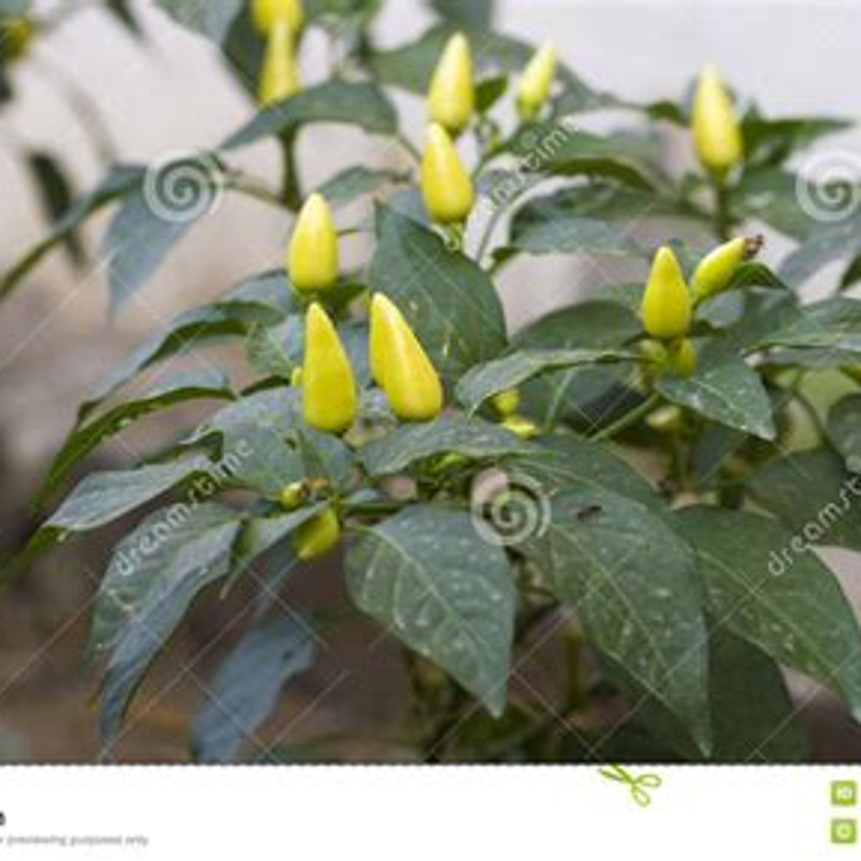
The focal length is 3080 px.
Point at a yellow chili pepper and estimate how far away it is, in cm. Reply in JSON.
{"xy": [400, 364], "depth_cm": 70.0}
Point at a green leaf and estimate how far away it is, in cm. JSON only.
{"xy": [633, 597], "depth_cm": 67.7}
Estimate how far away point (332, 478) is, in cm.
69.9
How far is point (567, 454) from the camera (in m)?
0.708
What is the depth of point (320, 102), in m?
0.869
